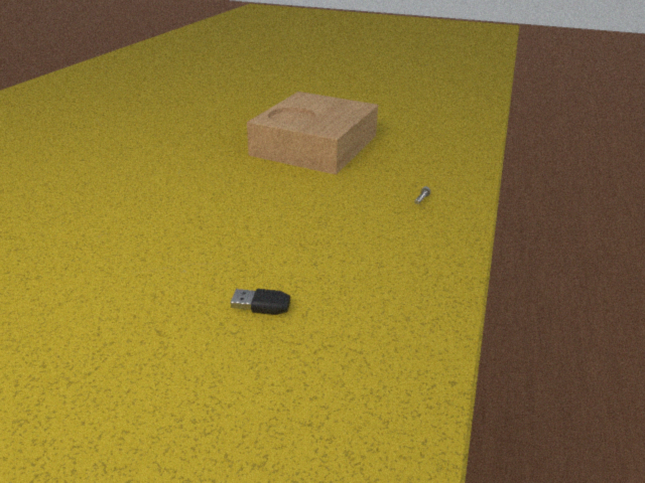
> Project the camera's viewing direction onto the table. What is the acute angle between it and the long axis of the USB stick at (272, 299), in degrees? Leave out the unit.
83
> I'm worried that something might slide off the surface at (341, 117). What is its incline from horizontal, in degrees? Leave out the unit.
0
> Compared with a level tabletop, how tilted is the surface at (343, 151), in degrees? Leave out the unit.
90
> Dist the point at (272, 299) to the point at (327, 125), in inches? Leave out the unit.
8.2
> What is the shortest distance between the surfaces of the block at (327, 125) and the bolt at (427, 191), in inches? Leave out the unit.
2.9
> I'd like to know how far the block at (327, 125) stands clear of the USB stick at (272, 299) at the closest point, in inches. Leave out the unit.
6.6
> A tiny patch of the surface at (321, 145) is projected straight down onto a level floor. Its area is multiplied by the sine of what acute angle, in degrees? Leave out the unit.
0
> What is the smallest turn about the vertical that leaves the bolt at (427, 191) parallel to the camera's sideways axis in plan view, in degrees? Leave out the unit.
61
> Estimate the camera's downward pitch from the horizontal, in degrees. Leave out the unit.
33
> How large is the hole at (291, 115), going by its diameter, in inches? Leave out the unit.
1.7
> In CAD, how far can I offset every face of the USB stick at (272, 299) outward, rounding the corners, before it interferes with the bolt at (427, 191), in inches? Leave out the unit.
5.7
